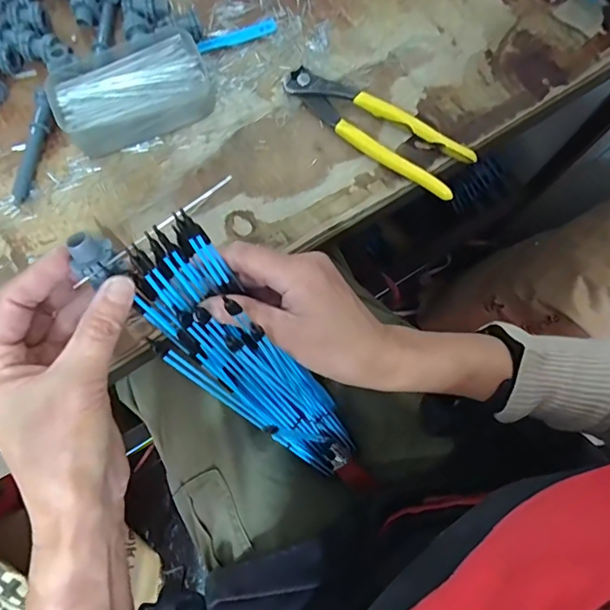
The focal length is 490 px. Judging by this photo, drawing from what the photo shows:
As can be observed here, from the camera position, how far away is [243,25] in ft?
1.435

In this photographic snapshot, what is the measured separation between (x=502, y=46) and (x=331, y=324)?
1.059 feet

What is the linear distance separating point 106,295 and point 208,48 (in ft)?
0.929

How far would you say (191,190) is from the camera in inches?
15.53

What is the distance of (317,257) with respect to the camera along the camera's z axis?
309mm

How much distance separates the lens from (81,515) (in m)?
0.234

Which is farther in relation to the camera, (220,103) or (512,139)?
(512,139)

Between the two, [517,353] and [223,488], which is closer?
[517,353]

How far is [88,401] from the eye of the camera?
240mm

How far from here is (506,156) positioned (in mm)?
1084

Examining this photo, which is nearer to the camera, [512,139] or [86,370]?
[86,370]

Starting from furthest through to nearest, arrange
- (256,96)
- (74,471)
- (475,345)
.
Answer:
(256,96) → (475,345) → (74,471)

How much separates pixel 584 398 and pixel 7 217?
460 millimetres

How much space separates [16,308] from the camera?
0.814ft

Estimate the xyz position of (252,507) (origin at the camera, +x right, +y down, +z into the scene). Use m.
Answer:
(-0.045, 0.173, 0.419)

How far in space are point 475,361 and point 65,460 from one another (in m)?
0.246

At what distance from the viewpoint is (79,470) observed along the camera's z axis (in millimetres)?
233

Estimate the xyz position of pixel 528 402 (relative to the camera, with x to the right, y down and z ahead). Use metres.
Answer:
(0.161, 0.070, 0.354)

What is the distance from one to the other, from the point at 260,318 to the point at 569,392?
0.234 metres

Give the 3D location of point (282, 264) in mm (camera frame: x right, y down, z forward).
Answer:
(-13, -24, 295)

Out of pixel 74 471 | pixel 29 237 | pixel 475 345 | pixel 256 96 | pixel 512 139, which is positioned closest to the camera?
pixel 74 471

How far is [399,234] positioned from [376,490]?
86.1cm

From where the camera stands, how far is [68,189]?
392 mm
